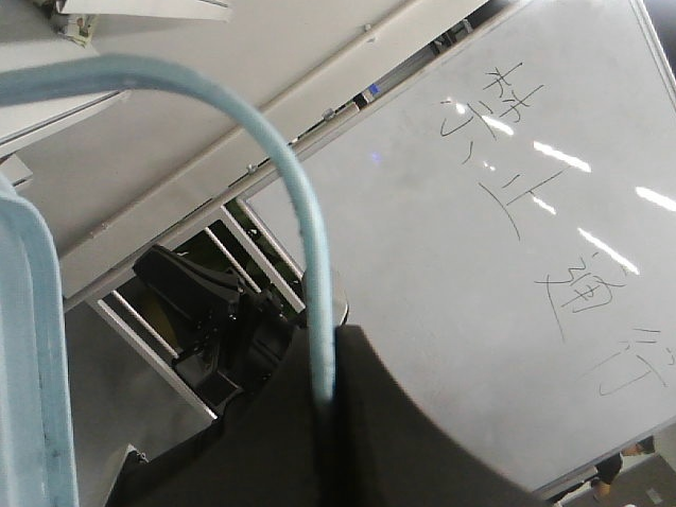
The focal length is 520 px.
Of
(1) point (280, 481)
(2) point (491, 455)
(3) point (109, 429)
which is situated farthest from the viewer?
(3) point (109, 429)

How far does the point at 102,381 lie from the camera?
1.626 metres

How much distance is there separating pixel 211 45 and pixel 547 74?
756mm

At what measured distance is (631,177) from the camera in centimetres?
111.2

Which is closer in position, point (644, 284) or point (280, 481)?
point (280, 481)

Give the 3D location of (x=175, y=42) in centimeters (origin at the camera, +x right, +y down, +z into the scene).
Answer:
(-38.8, -50.3, 122.6)

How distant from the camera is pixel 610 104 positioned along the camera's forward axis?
41.55 inches

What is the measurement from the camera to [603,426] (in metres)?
1.335

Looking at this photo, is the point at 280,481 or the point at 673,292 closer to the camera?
the point at 280,481

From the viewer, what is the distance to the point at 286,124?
1320 millimetres

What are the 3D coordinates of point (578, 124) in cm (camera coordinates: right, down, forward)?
(48.7, -26.2, 106.8)

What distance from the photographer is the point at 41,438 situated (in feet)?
0.850

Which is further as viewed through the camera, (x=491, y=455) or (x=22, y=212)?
(x=491, y=455)

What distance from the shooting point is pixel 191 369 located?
0.372 metres

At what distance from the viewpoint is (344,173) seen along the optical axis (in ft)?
3.561

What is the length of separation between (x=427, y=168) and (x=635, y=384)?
750mm

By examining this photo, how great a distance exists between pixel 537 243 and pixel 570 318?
0.209 m

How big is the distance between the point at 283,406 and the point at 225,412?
0.302 m

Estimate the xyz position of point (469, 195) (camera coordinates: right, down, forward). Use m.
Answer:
(0.278, -0.123, 1.115)

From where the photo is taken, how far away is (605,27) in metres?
1.001

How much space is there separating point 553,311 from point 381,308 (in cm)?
39.3

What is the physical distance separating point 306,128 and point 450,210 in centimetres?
44.2

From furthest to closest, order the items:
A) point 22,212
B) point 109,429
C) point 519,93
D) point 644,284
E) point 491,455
point 109,429, point 491,455, point 644,284, point 519,93, point 22,212
